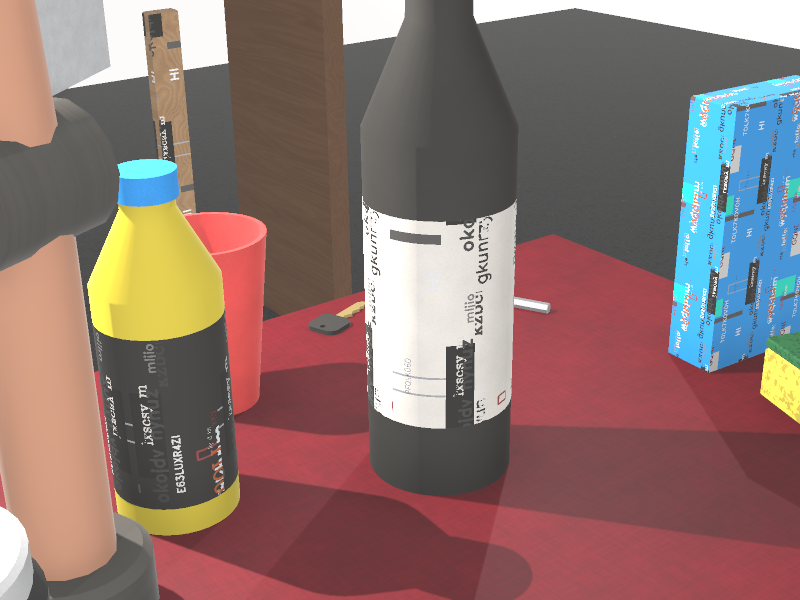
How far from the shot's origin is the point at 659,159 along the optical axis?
4.007m

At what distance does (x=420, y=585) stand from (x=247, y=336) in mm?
196

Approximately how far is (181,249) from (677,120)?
13.667 ft

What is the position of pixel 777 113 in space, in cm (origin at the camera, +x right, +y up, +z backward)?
(21.8, 10.8, -67.0)

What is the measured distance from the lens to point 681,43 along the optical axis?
19.027ft

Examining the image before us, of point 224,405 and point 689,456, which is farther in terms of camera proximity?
point 689,456

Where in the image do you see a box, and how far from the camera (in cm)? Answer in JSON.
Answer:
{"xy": [738, 225], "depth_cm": 68.4}

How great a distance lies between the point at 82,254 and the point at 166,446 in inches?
111.31

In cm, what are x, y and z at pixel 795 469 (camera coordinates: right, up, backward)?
(21.0, -9.0, -61.5)

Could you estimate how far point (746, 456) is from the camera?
24.73 inches

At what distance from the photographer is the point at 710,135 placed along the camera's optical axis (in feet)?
2.199

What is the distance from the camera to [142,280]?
1.705ft

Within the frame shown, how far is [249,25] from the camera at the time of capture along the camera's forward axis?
2.613 metres

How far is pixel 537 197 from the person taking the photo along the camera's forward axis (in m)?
3.654

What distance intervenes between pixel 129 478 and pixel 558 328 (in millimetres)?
330

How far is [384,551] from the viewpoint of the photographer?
0.554 meters

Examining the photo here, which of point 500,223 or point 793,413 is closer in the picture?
point 500,223

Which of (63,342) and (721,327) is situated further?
(721,327)
